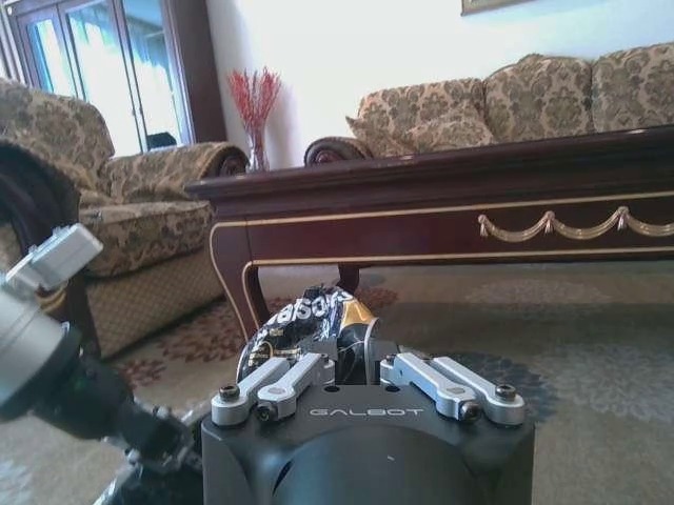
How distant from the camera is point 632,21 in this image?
224.5 centimetres

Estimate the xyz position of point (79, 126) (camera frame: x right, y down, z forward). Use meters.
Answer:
(-1.095, -0.560, 1.777)

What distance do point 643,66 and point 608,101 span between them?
0.666ft

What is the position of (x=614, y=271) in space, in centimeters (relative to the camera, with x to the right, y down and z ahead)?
(110.1, 6.5, 159.2)

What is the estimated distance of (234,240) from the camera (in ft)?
3.119

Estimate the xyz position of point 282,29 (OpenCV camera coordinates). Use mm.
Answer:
(-347, -1598, 2901)

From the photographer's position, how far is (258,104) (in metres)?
2.959

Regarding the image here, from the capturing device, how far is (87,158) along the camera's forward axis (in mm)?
1771

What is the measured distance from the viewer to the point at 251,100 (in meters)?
2.917

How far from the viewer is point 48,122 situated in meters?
1.649

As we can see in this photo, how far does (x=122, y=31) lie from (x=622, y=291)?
10.897 feet

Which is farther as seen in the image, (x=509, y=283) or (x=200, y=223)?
(x=509, y=283)

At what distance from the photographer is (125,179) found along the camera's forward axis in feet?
5.834

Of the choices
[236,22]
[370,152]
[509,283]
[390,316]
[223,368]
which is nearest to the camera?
[223,368]

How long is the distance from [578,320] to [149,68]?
3081 millimetres

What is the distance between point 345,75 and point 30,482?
273.9 cm

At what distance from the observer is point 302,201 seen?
86.7 cm

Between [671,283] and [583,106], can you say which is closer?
[671,283]

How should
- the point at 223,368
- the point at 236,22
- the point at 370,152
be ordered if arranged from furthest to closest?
1. the point at 236,22
2. the point at 370,152
3. the point at 223,368

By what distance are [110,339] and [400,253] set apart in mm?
901

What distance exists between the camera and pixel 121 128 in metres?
3.099

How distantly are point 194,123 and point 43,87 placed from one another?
139.6 centimetres

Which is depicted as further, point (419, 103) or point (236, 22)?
point (236, 22)
